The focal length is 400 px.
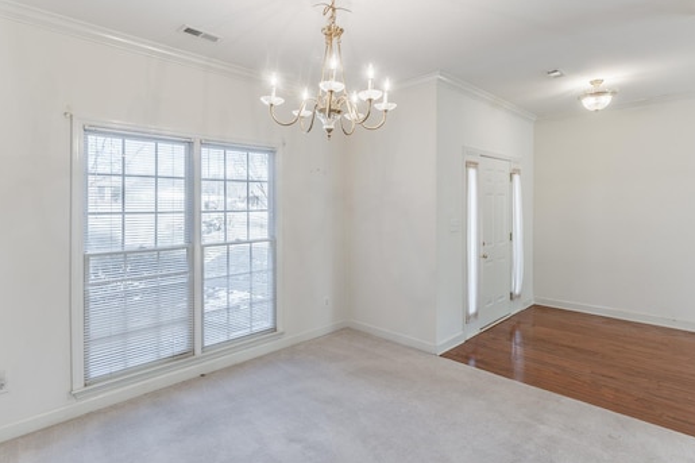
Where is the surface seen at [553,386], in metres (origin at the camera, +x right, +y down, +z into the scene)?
(1.77, 1.33, 3.49)

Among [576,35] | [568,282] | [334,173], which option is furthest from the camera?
[568,282]

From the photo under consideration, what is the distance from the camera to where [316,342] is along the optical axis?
4.56 m

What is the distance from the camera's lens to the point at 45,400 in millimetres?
2834

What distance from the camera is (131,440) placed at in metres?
2.67

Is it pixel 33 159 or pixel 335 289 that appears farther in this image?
pixel 335 289

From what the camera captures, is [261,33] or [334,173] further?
[334,173]

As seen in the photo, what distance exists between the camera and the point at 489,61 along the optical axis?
12.3ft

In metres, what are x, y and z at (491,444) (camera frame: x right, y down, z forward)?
(0.93, 1.38, 2.63)

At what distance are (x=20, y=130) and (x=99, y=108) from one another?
524 millimetres

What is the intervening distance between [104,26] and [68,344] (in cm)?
237

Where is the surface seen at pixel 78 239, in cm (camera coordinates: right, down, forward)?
(-199, 6, 295)

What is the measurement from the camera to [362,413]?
302 cm

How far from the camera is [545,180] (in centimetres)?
611

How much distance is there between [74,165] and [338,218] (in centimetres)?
279

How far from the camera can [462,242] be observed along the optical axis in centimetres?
457

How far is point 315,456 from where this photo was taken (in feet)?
8.22

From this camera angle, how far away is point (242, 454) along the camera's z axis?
2.54 meters

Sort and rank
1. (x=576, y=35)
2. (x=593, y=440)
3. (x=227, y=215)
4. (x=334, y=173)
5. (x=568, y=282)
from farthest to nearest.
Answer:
(x=568, y=282), (x=334, y=173), (x=227, y=215), (x=576, y=35), (x=593, y=440)

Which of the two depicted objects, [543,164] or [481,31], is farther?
[543,164]

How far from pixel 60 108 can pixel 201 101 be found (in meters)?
1.11

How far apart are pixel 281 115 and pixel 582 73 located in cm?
312

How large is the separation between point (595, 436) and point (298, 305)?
2.89m
